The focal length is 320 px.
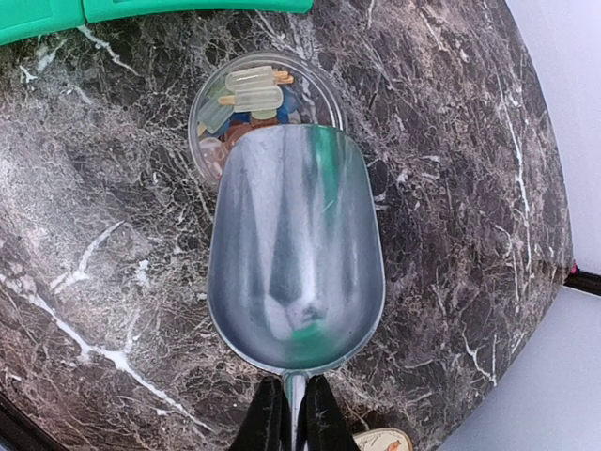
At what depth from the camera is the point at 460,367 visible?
33.9cm

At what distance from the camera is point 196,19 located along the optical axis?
184 mm

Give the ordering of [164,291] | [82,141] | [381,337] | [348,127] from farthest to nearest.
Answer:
[381,337], [348,127], [164,291], [82,141]

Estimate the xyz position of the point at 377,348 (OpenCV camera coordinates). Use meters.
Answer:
(0.079, 0.114, 0.278)

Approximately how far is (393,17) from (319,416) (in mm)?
302

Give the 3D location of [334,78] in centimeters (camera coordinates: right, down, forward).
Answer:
(3.3, -11.3, 22.7)

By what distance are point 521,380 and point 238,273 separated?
57.8 cm

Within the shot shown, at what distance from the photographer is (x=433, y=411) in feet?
1.10

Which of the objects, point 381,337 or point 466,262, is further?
point 466,262

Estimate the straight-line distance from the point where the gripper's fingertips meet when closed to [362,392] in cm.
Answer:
22.8

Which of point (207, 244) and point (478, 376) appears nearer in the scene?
point (207, 244)

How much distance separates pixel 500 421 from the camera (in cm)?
38.0

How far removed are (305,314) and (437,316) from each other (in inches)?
10.45

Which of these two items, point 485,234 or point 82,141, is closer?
point 82,141

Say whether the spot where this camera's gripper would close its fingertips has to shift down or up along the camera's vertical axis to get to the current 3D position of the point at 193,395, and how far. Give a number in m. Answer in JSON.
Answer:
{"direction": "down", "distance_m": 0.080}

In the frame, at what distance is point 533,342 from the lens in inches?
17.25

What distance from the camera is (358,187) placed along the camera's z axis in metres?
0.12

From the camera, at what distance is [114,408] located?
0.20m

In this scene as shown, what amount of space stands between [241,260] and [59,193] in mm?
153

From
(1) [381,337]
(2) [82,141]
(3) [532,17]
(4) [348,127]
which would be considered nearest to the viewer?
(2) [82,141]

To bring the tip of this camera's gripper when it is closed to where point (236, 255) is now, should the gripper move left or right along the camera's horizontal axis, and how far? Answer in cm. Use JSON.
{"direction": "left", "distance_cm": 1.8}

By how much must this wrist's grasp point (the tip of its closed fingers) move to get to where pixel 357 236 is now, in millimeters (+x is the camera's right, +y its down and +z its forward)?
(22, -48, 13)

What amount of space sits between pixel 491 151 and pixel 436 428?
0.36 m

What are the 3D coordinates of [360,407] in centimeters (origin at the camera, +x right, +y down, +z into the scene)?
(6.9, 18.2, 28.4)

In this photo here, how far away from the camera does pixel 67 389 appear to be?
7.13 inches

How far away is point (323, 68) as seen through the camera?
223 mm

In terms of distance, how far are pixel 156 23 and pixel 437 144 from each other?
254 millimetres
